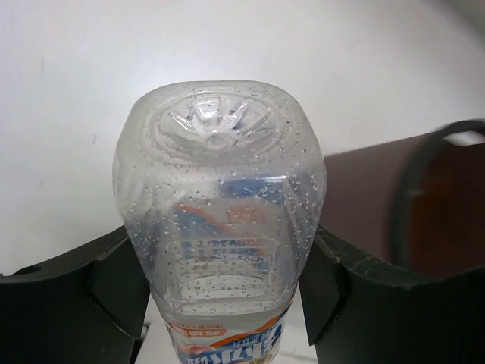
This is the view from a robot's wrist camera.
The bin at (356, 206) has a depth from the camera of 29.7cm.
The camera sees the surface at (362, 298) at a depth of 6.6cm.
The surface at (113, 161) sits 38.2cm from the camera.
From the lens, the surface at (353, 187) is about 31.2cm away.
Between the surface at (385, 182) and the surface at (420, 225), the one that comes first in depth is the surface at (385, 182).
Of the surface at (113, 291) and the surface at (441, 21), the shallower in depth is the surface at (113, 291).
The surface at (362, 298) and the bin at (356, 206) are 24.8cm apart.
